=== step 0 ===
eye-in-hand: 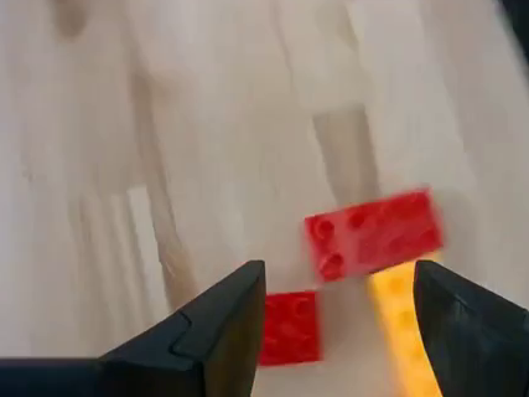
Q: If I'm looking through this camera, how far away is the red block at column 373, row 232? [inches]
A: 7.3 inches.
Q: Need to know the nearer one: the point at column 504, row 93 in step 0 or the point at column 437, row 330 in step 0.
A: The point at column 437, row 330 in step 0.
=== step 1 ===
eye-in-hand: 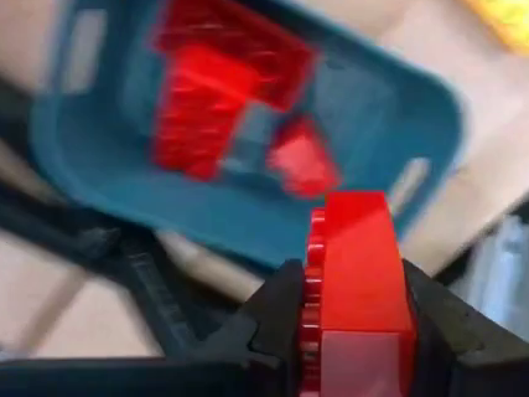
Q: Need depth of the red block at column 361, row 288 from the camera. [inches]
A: 3.0 inches.
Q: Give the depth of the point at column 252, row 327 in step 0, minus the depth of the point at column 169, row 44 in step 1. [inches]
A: -3.2 inches.
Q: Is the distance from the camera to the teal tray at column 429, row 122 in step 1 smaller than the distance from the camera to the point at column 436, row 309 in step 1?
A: No.
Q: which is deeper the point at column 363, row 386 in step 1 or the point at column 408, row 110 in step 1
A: The point at column 408, row 110 in step 1.
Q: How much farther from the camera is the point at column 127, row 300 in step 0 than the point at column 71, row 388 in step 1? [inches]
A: 6.6 inches.
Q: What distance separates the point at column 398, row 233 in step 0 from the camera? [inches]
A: 7.3 inches.
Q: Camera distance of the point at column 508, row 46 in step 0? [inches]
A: 9.0 inches.
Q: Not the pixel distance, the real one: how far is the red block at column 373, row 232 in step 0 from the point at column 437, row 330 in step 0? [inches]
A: 4.0 inches.
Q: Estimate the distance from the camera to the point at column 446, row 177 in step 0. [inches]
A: 8.4 inches.
